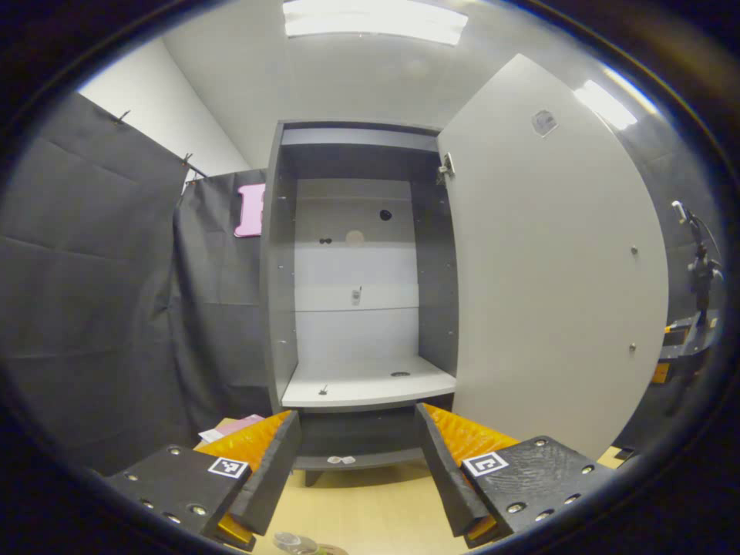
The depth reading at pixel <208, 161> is 166 cm.
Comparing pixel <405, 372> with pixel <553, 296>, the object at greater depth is pixel <405, 372>.
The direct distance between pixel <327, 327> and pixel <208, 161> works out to 215 cm.
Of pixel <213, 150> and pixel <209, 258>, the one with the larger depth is pixel <213, 150>.
